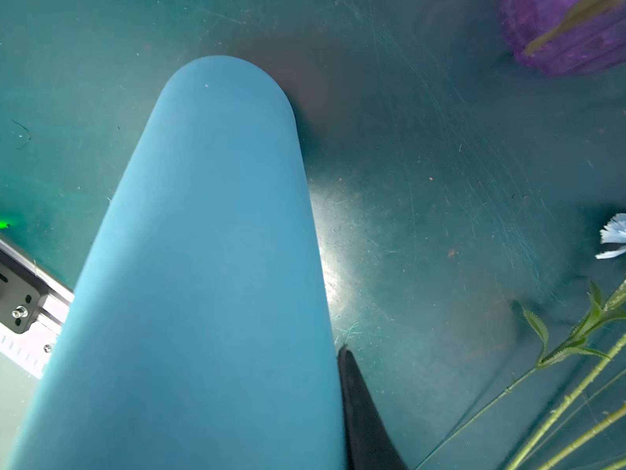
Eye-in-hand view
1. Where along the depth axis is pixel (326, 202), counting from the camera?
23.9 centimeters.
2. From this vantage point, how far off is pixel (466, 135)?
21.2 centimeters.
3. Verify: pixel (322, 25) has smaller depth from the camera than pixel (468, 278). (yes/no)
Yes.
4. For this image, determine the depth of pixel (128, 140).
24.6 centimeters.
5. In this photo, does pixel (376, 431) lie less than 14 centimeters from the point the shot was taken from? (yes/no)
Yes.
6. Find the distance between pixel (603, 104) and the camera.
19.6 centimeters.
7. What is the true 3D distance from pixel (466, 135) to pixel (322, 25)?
14.2 centimeters.
